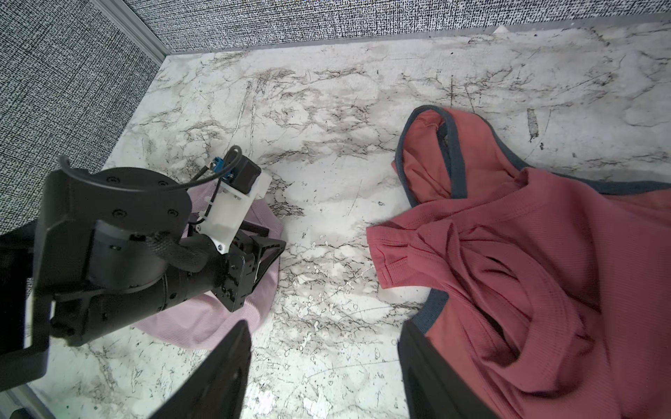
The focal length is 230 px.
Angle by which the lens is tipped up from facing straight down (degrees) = 25
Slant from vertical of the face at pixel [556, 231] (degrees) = 84
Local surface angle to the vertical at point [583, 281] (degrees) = 62
